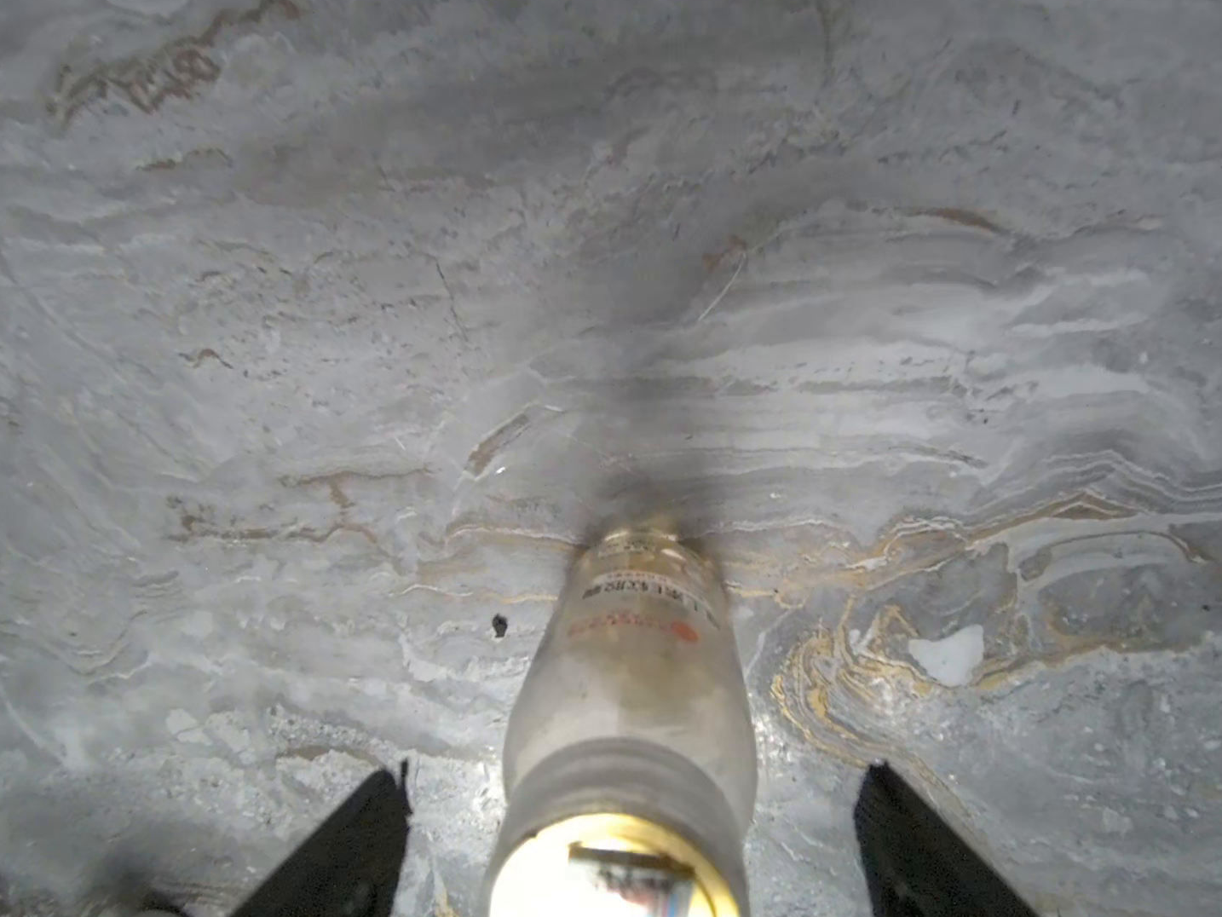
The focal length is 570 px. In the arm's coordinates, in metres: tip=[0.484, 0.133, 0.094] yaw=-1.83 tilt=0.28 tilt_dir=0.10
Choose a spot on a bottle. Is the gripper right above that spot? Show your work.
Bottle: pixel (618, 915)
Spot straight below the gripper: (626, 804)
Gap right in the picture ≈ 0.000 m
Gap up in the picture ≈ -0.004 m
Picture right, in the arm's axes = (cos(yaw), sin(yaw)) = (cos(-1.83), sin(-1.83)) = (-0.256, -0.967)
Picture up, in the arm's axes = (-sin(yaw), cos(yaw)) = (0.967, -0.256)
Move = gap right * picture right + gap up * picture up = 0.000 * (-0.256, -0.967) + (-0.004) * (0.967, -0.256) = (-0.004, 0.001) m
New position = tip + move = (0.484, 0.133) + (-0.004, 0.001) = (0.480, 0.134) m
Length of the move = sqrt((-0.004)^2 + 0.001^2) = 0.004 m
Lined up (within 0.02 m)? 0.004 < 0.02, so yes
